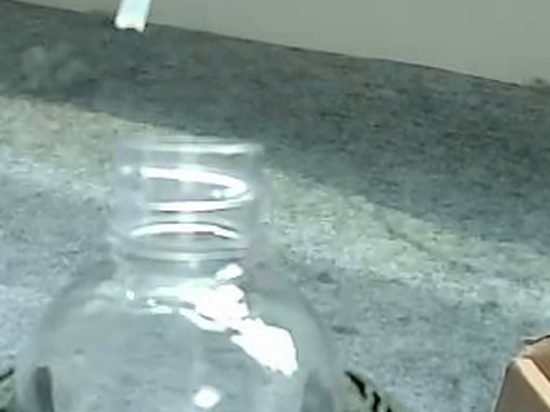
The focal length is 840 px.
Along the viewing direction, how far away is pixel column 79, row 2, in mm? Roughly is fine.
=> Roughly 518 millimetres.
Say the depth of pixel column 94, row 116. Measure in mm. Roughly is fine.
=> 415 millimetres.
Does pixel column 524, row 232 lie beyond 460 millimetres of the camera? Write 1 for yes and 0 for no.
=> 0
What is the true 3D distance from pixel column 94, row 116 to pixel column 524, row 232, in mm? Roughly is fine.
=> It comes to 207 millimetres.
depth of pixel column 340, row 273
Measure in mm. Roughly is fine.
=> Pixel column 340, row 273 sits about 327 millimetres away.
What's the depth to pixel column 390, row 43, in mm? Roughly is fine.
=> About 473 millimetres from the camera.
Estimate how far pixel column 79, row 2 lies from pixel column 107, row 118 in the physical scene. Measure in mm. Roughly is fine.
=> Just about 138 millimetres.
What depth does the camera see pixel column 107, row 118 at, in mm? Roughly is fine.
=> The depth is 414 millimetres.
